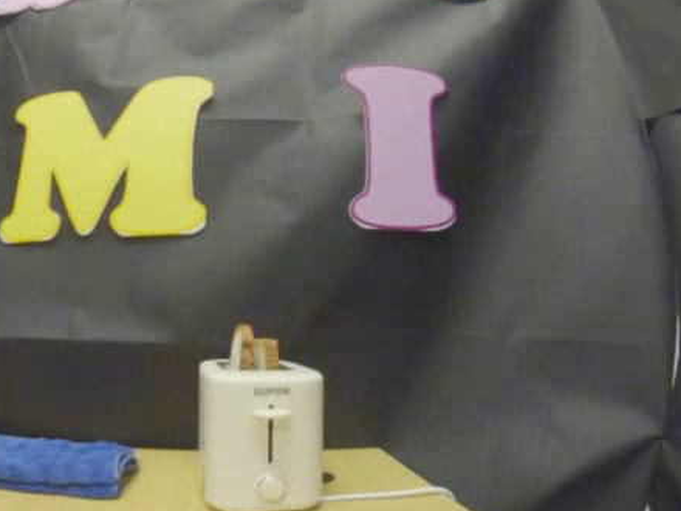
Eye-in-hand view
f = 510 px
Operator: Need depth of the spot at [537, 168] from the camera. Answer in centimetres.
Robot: 77.8 cm.
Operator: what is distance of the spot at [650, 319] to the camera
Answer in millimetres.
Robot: 681 mm.
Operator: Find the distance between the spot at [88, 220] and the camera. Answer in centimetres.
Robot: 73.9 cm.
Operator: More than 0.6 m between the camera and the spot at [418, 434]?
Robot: Yep.
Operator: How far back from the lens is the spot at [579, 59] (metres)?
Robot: 0.797 m.
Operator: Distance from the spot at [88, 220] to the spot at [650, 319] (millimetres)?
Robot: 881 mm.
